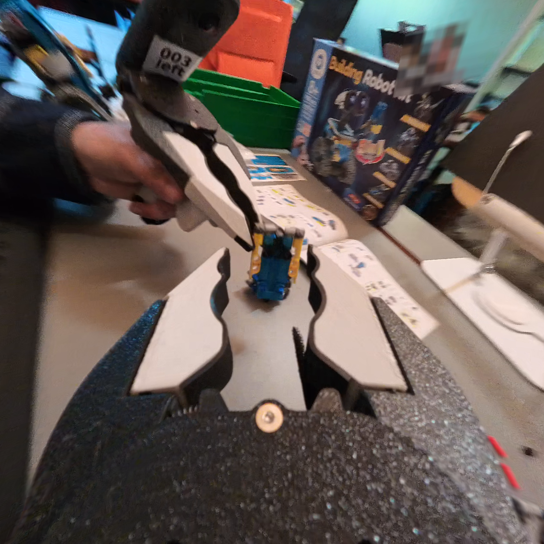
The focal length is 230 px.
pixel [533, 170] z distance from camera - 27.5 centimetres
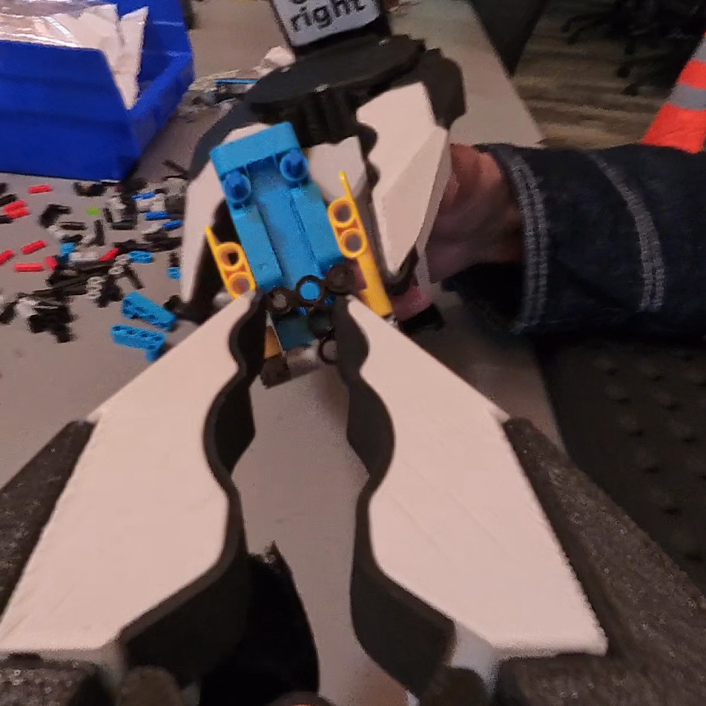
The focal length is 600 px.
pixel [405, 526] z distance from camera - 7.7 centimetres
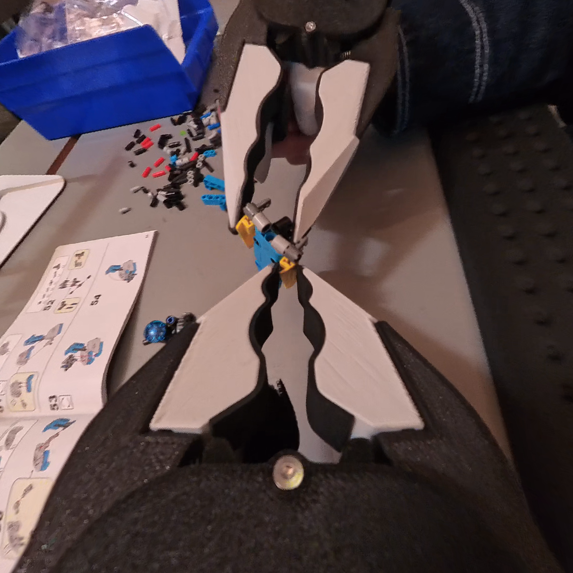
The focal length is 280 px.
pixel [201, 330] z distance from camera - 9.1 centimetres
